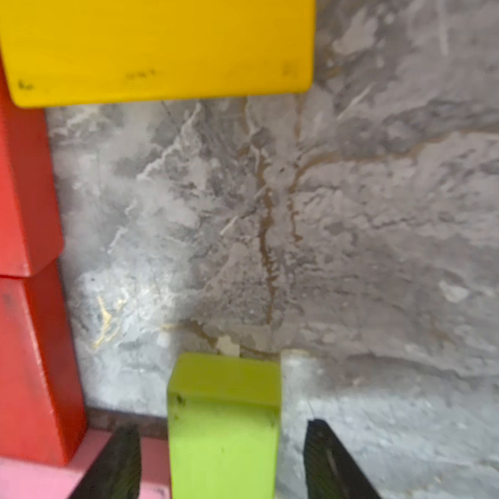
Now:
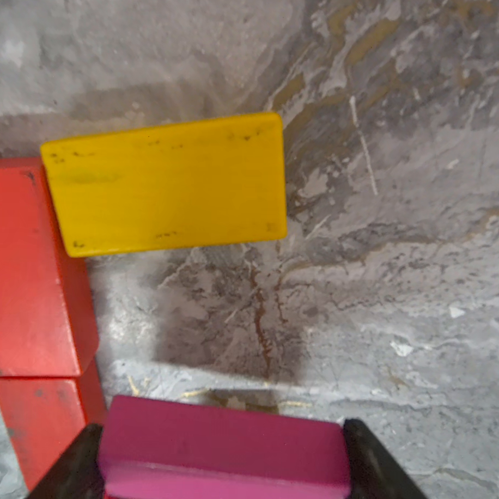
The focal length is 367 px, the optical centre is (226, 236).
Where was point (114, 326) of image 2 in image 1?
[82, 227]
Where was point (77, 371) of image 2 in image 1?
[26, 271]
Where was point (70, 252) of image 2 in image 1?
[16, 98]
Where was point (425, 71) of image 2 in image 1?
out of view
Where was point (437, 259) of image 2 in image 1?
out of view
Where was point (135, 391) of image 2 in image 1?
[107, 316]
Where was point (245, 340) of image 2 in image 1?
[245, 260]
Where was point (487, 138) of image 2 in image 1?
out of view
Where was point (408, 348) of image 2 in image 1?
[463, 292]
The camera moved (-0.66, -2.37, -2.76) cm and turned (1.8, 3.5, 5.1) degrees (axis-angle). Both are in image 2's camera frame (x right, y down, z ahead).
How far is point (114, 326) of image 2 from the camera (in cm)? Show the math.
Match in image 1: (82, 227)
Lens distortion: small, but non-square pixels can throw off triangulation
Depth by eye ≈ 12.3 cm
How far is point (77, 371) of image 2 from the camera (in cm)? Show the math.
Match in image 1: (26, 271)
Lens distortion: small, but non-square pixels can throw off triangulation
Depth by eye ≈ 11.1 cm
